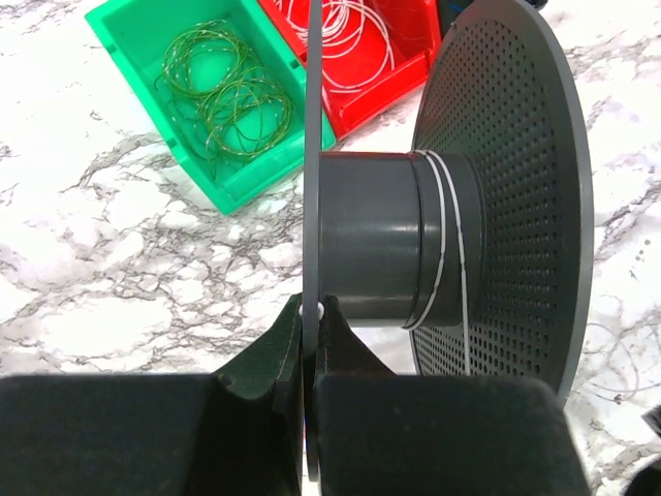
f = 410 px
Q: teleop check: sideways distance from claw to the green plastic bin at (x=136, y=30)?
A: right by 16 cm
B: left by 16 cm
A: B
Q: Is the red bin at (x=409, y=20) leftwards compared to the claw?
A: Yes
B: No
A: B
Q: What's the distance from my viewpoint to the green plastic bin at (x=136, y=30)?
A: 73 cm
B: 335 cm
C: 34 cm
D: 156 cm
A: C
